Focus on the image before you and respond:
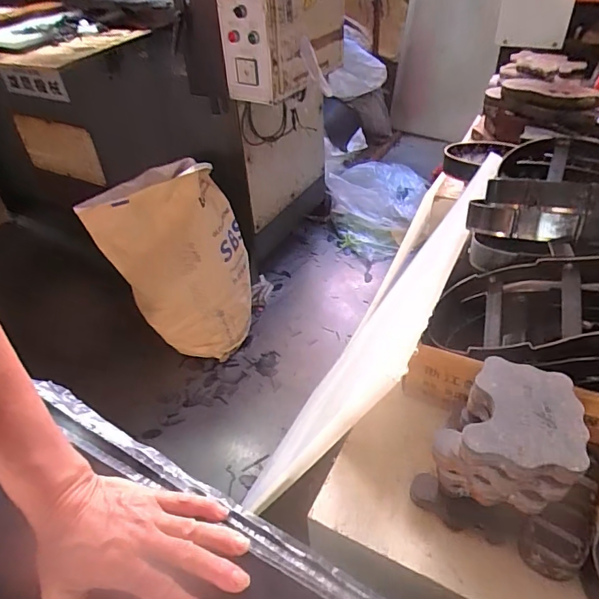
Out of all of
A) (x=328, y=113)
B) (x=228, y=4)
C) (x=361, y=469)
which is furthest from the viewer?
(x=328, y=113)

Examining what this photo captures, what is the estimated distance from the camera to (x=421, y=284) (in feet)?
3.279

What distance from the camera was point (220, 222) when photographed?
1.425 metres

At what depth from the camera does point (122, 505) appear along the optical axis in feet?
1.288

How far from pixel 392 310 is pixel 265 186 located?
79.4 cm

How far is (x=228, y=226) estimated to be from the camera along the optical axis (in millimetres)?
1457

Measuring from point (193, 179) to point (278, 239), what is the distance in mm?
732

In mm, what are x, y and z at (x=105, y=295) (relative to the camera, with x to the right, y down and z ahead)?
(-883, -16, 2064)

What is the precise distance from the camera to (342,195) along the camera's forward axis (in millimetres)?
2167

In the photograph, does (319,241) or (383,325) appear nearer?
(383,325)

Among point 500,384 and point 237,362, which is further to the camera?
point 237,362

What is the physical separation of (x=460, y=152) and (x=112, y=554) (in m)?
0.792

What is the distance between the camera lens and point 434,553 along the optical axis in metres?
0.420

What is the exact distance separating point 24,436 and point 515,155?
0.724 metres

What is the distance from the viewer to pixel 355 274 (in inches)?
73.42

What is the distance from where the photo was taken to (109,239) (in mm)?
1277

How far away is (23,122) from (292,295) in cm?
146.2

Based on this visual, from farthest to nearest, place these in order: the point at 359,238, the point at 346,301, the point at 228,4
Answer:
the point at 359,238, the point at 346,301, the point at 228,4

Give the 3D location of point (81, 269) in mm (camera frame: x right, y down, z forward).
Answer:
(-1014, -138, 2108)

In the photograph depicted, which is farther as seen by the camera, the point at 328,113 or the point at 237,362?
the point at 328,113

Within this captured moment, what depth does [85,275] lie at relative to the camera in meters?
2.089

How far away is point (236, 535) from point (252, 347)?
3.945 ft

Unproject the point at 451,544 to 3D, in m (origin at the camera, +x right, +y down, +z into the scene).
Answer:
(0.142, 0.230, 0.426)
